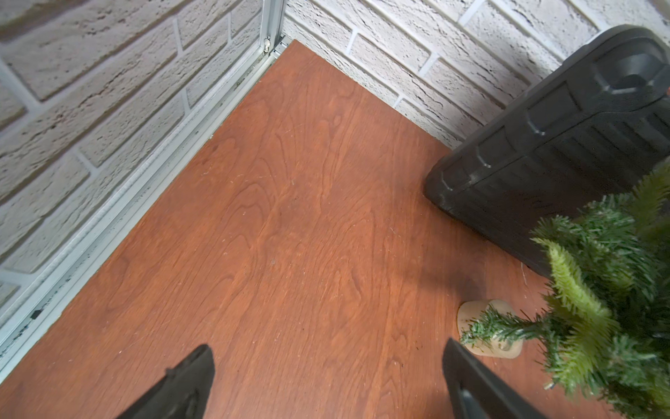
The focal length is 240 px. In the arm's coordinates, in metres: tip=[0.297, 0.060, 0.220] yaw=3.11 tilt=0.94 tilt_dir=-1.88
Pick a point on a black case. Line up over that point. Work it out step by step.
Black case: at (580, 136)
Where the gripper would land: (266, 336)
Gap right in the picture ≈ 0.290 m
Gap up in the picture ≈ 0.187 m
Picture right, in the arm's axes = (cos(yaw), sin(yaw)) = (cos(3.11), sin(3.11)) = (-1.000, 0.032)
Picture up, in the arm's axes = (-sin(yaw), cos(yaw)) = (-0.032, -1.000)
Move = gap right × picture right + gap up × picture up = 0.290 × (-1.000, 0.032) + 0.187 × (-0.032, -1.000) = (-0.296, -0.178) m
Target = tip + move = (0.297, 0.060) + (-0.296, -0.178) = (0.001, -0.118) m
Length of the move = √((-0.296)² + (-0.178)²) = 0.345 m
Lined up to begin with (within 0.02 m)? 0.345 ≥ 0.02, so no
